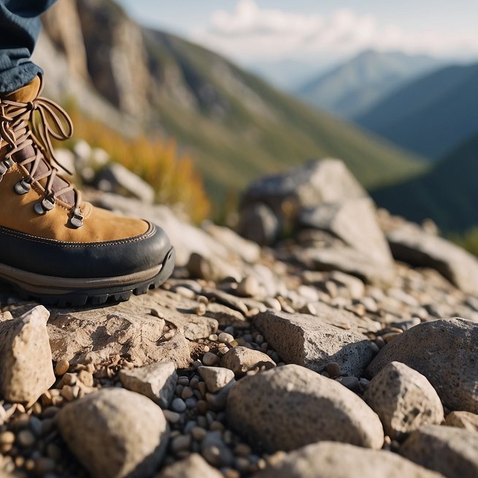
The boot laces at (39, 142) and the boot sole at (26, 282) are 15.4 centimetres apart.
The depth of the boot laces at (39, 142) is 59.9 centimetres.
